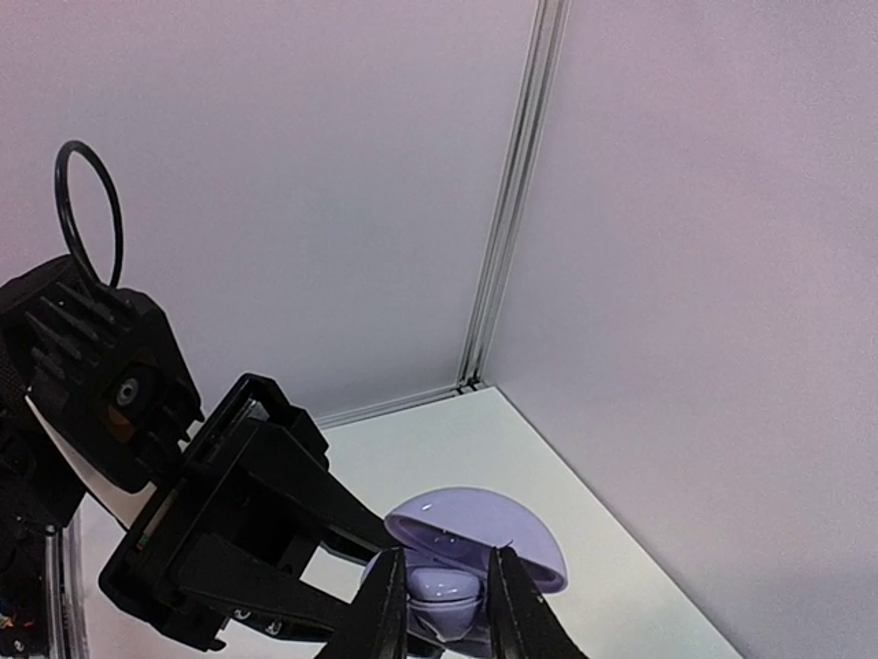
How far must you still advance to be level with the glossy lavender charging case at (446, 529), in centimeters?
0.8 centimetres
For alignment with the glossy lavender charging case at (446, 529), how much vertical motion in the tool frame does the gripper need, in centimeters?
up by 0.5 centimetres
